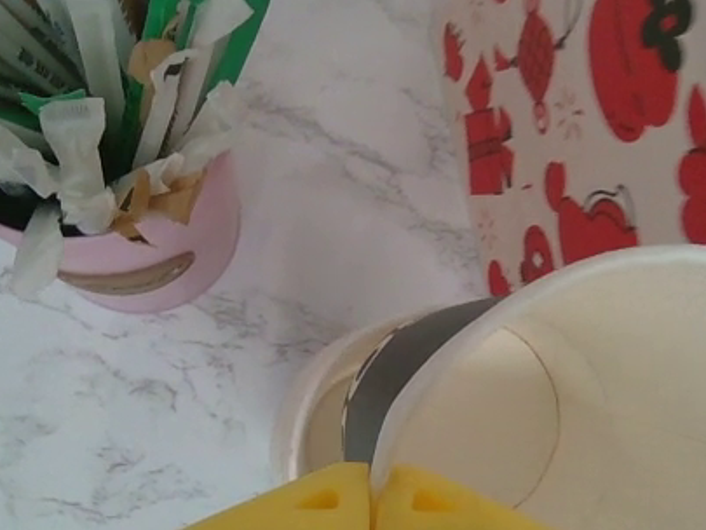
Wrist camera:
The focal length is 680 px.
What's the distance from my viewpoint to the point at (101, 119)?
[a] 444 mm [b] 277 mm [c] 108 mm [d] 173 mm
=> d
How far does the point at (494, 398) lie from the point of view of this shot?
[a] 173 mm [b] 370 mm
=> a
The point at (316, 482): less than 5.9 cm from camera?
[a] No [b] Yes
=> a
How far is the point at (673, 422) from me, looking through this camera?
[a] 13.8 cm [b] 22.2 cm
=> a
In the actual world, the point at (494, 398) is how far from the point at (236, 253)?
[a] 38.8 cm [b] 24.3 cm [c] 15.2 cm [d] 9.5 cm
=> b
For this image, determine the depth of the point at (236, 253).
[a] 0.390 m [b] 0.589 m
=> a
